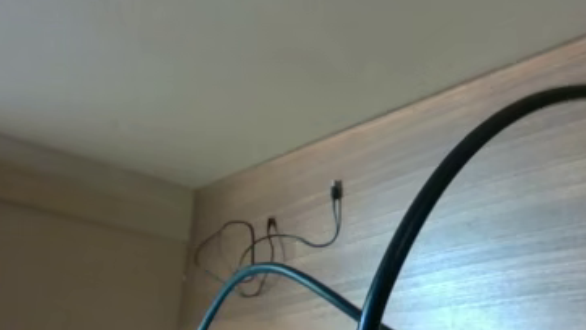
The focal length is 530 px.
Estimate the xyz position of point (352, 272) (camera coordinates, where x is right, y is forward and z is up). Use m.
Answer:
(0.083, 0.714, -0.149)

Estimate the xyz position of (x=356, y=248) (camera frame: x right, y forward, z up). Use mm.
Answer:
(90, 721, -116)

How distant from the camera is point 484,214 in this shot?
0.580 m

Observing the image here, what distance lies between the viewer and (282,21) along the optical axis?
574 mm

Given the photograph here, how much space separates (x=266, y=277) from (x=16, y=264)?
0.404 m

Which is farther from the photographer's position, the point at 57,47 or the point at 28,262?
the point at 28,262

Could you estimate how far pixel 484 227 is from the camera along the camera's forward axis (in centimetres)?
57.5

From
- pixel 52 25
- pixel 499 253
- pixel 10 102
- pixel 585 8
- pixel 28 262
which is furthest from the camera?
pixel 28 262

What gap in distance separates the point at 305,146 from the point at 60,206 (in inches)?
17.29

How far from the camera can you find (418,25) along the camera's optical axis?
1.828ft

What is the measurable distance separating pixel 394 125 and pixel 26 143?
613 mm

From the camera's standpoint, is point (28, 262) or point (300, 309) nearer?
point (300, 309)

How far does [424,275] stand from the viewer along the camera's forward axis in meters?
0.620

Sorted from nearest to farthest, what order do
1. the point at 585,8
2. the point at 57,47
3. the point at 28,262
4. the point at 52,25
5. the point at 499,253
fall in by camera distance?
1. the point at 585,8
2. the point at 499,253
3. the point at 52,25
4. the point at 57,47
5. the point at 28,262

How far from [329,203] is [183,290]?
0.414 meters

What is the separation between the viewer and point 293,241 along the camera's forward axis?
0.828m

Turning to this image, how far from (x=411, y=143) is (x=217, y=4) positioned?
0.305 m

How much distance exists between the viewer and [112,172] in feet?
3.358

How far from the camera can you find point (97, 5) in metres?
0.574

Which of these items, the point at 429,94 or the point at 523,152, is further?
the point at 429,94

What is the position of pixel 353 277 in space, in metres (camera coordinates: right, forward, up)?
(0.085, 0.710, -0.155)

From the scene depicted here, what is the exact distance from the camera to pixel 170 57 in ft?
2.156

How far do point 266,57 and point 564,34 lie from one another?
0.337 m
